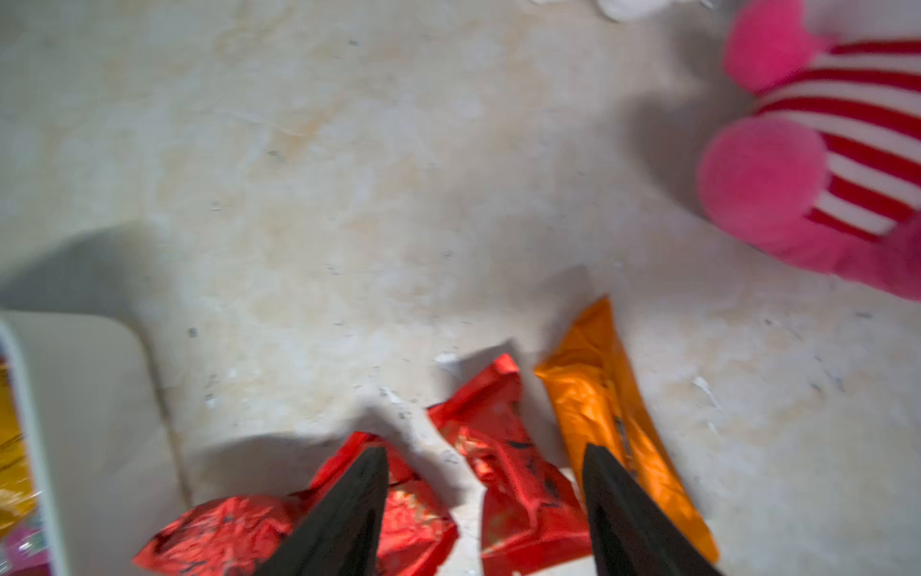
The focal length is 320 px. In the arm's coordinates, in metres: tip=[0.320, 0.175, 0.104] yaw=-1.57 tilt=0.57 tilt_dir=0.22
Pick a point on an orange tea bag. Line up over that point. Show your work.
Orange tea bag: pixel (586, 375)
Spot straight below the gripper: (486, 406)
Offset right in the picture ≈ 0.048 m
Offset up in the picture ≈ 0.016 m
Picture right, in the arm's axes = (cos(yaw), sin(yaw)) = (cos(-1.57), sin(-1.57)) = (0.001, -1.000)
Picture up, in the arm's axes = (-sin(yaw), cos(yaw)) = (1.000, 0.001)
Move = offset right · picture right + offset up · picture up = 0.048 · (0.001, -1.000) + 0.016 · (1.000, 0.001) = (0.016, -0.048) m
Goal = tip + move = (0.320, 0.175) + (0.016, -0.048) = (0.336, 0.127) m
Length of the move = √(0.016² + (-0.048)²) = 0.051 m
Lined up to begin with (within 0.02 m)? 0.051 ≥ 0.02, so no
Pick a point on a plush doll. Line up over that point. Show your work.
Plush doll: pixel (810, 173)
Spot straight below the gripper: (486, 406)
Offset right in the picture ≈ 0.124 m
Offset up in the picture ≈ 0.093 m
Picture right, in the arm's axes = (cos(yaw), sin(yaw)) = (cos(-1.57), sin(-1.57)) = (0.001, -1.000)
Picture up, in the arm's axes = (-sin(yaw), cos(yaw)) = (1.000, 0.001)
Move = offset right · picture right + offset up · picture up = 0.124 · (0.001, -1.000) + 0.093 · (1.000, 0.001) = (0.093, -0.124) m
Goal = tip + move = (0.320, 0.175) + (0.093, -0.124) = (0.413, 0.051) m
Length of the move = √(0.093² + (-0.124)²) = 0.155 m
Lined up to begin with (within 0.02 m)? 0.155 ≥ 0.02, so no
